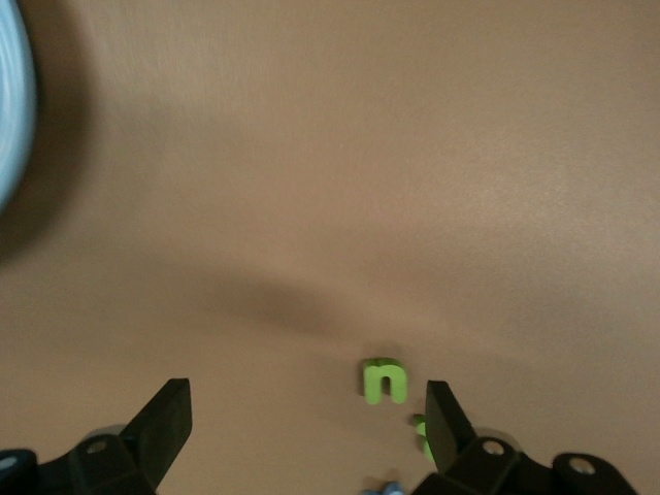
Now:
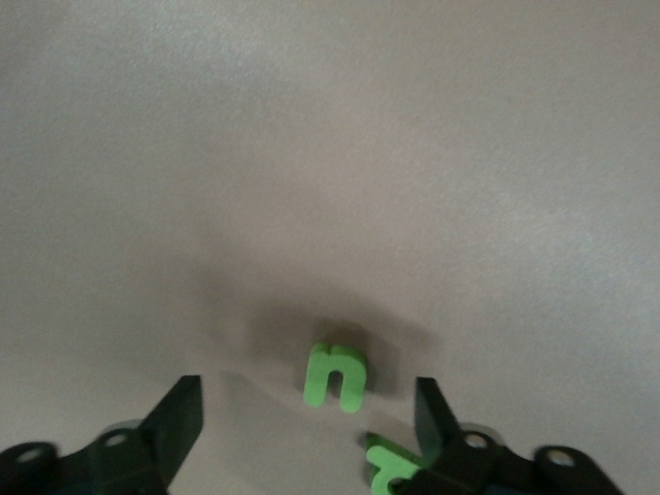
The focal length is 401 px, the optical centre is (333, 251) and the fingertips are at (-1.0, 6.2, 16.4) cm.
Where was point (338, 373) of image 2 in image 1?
[387, 378]
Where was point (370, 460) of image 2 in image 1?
[419, 433]
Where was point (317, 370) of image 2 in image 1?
[371, 379]
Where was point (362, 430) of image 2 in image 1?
[410, 413]
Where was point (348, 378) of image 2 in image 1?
[394, 380]
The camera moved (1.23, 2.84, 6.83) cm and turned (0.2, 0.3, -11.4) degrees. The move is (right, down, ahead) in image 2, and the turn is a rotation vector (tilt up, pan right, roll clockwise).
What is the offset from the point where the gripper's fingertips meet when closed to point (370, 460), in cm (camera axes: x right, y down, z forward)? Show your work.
Match in image 1: (419, 433)
Lens distortion: small, but there's too little parallax to triangulate reliably
Depth ≈ 16.1 cm
Right of the camera = (x - centre x) × depth / focal length = (370 - 333) × 16.1 / 401 = 1.5 cm
Down from the camera = (y - centre y) × depth / focal length = (460 - 251) × 16.1 / 401 = 8.4 cm
Offset = (right, down, depth) - fingertips = (1.5, 8.4, 16.1) - (-1.0, 6.2, 16.4) = (2.5, 2.2, -0.3) cm
Between the fingers? no
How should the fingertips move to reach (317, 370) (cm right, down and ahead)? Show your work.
Match in image 1: (371, 379)
Lens distortion: small
With the camera's turn undone = (371, 379) rotated by (-0.2, -0.3, 11.4) degrees = (343, 385)
Parallax in x = 343 - 317 = 26 px
Pixels from centre = 343 - 333 = 10 px
Depth = (focal length × move right - pixels from centre × move ahead) / parallax = (401 × 1.23 - 10 × 6.83) / 26 = (493.23 - 68.3) / 26 = 424.93 / 26 = 16.3 cm
Right of the camera = (x - centre x) × depth / focal length = (317 - 333) × 16.3 / 401 = -0.7 cm
Down from the camera = (y - centre y) × depth / focal length = (370 - 251) × 16.3 / 401 = 4.8 cm
Offset = (right, down, depth) - fingertips = (-0.7, 4.8, 16.3) - (-1.0, 6.2, 16.4) = (0.3, -1.4, -0.1) cm
Between the fingers? maybe
